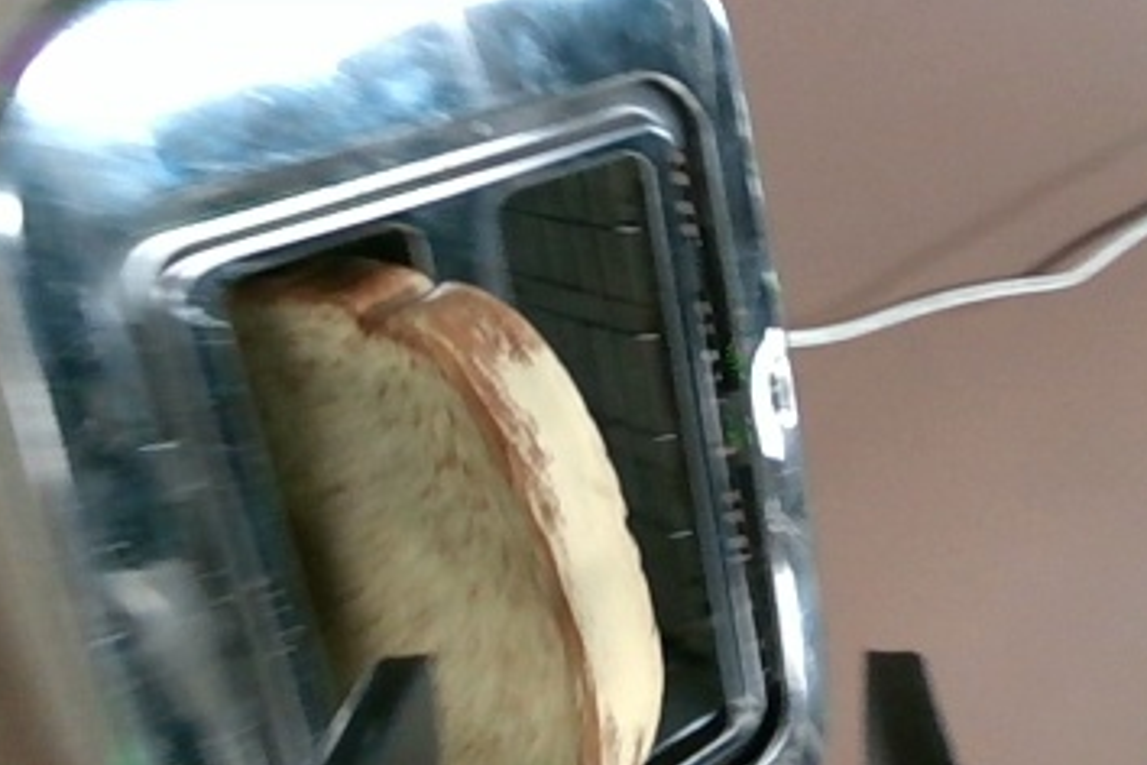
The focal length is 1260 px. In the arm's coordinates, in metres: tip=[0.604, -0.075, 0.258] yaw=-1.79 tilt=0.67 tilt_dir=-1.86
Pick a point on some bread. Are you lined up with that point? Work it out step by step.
Bread: at (451, 575)
Going straight down, the gripper lands at: (486, 598)
Offset right in the image ~ -0.001 m
Offset up in the image ~ 0.001 m
Image right, in the arm's axes = (cos(yaw), sin(yaw)) = (cos(-1.79), sin(-1.79)) = (-0.217, -0.976)
Image up, in the arm's axes = (-sin(yaw), cos(yaw)) = (0.976, -0.217)
Move = offset right * image right + offset up * image up = -0.001 * (-0.217, -0.976) + 0.001 * (0.976, -0.217) = (0.001, 0.001) m
Target = tip + move = (0.604, -0.075) + (0.001, 0.001) = (0.605, -0.074) m
Length of the move = sqrt(0.001**2 + 0.001**2) = 0.001 m
Lined up (within 0.02 m)? 0.001 < 0.02, so yes
